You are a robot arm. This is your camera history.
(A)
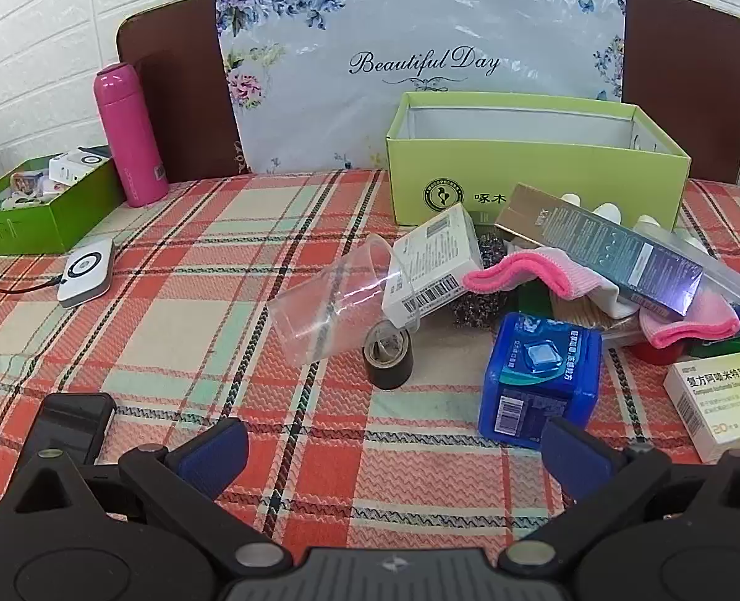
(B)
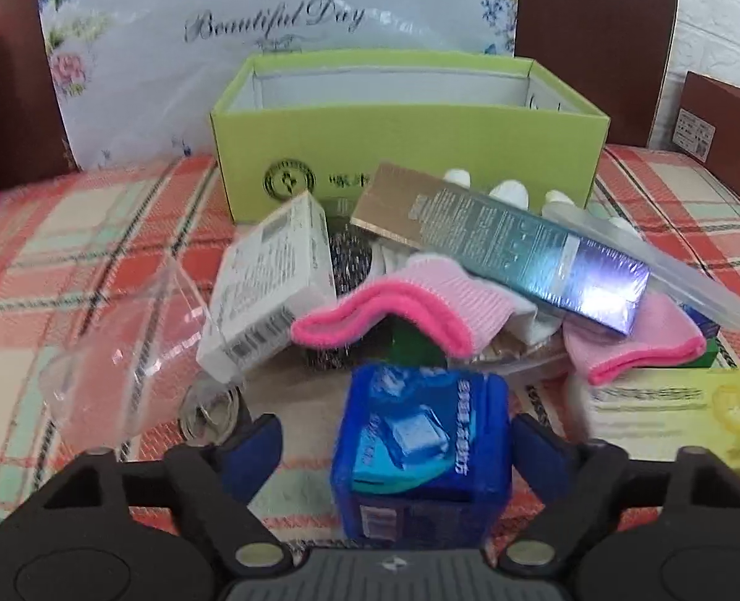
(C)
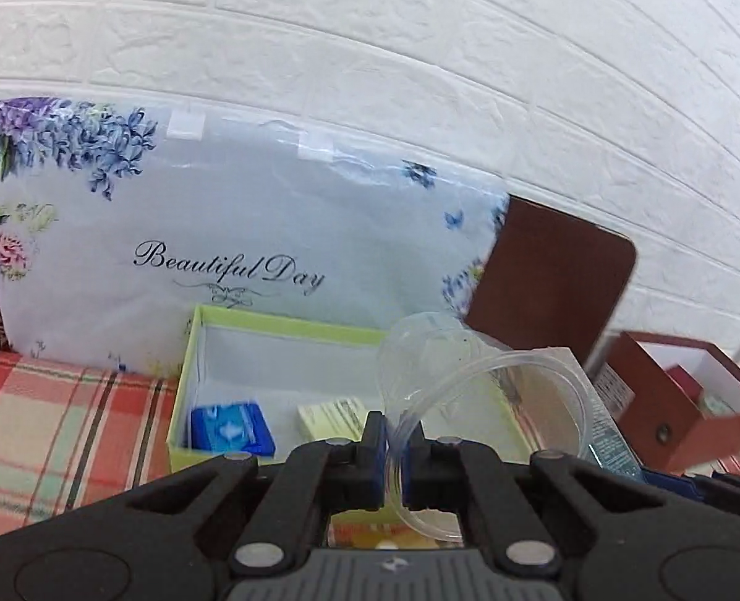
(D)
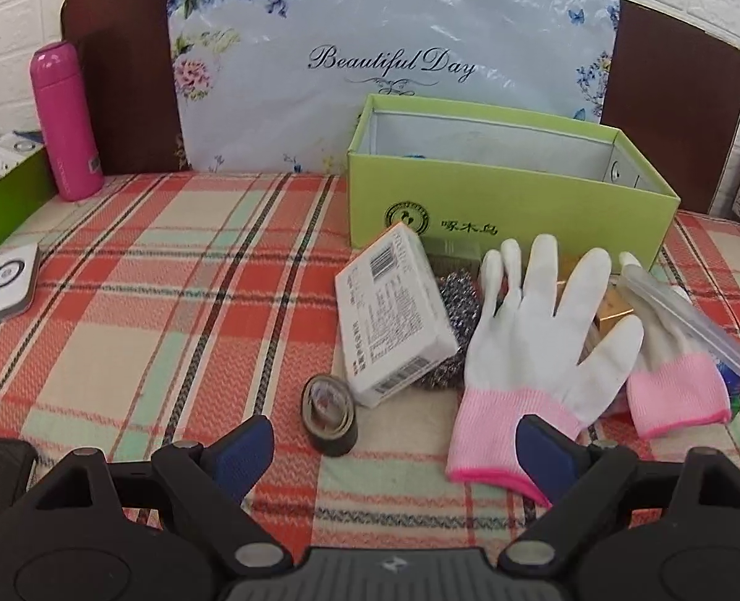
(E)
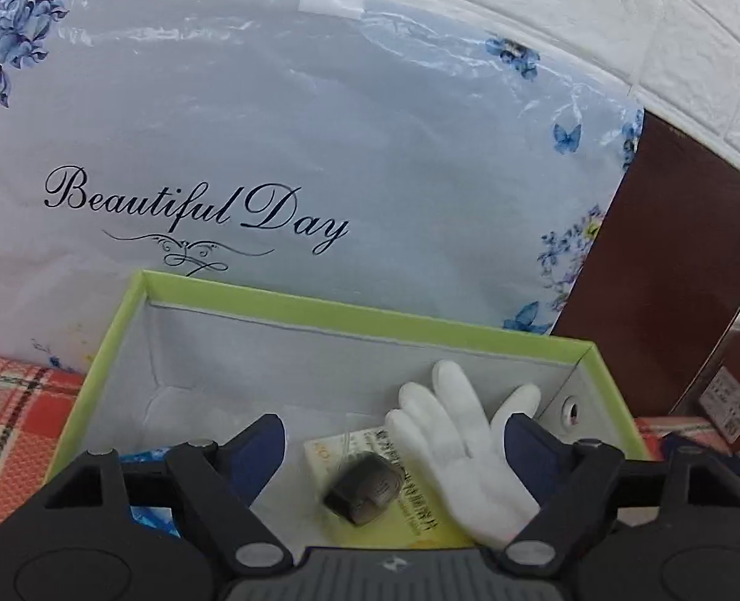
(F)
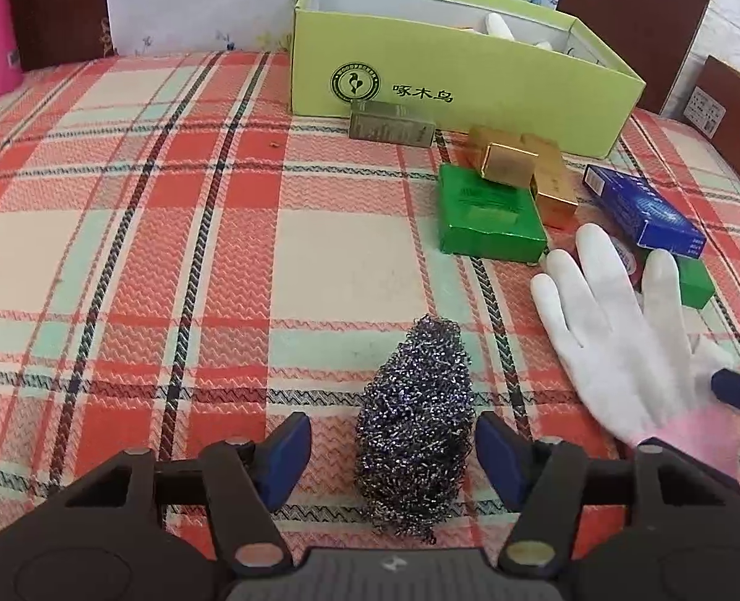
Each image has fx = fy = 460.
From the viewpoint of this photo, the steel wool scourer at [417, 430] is 14 centimeters away.
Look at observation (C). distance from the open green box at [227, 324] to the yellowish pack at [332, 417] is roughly 13 centimeters
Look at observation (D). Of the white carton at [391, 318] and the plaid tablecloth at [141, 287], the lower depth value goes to the white carton.
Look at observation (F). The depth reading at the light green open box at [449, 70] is 30 centimeters.
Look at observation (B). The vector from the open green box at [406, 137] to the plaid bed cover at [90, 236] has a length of 26 centimeters.
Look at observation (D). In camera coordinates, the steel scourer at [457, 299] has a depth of 28 centimeters.
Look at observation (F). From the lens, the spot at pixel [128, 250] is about 23 centimeters away.
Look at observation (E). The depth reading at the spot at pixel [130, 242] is 23 centimeters.
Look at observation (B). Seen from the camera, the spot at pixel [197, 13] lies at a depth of 35 centimeters.
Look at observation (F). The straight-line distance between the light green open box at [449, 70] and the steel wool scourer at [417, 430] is 26 centimeters.
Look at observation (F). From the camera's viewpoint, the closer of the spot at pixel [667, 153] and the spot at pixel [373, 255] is the spot at pixel [373, 255].
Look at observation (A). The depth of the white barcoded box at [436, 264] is 29 centimeters.
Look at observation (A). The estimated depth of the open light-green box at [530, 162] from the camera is 36 centimeters.
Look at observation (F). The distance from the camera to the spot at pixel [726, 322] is 26 centimeters.
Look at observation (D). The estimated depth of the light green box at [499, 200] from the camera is 34 centimeters.
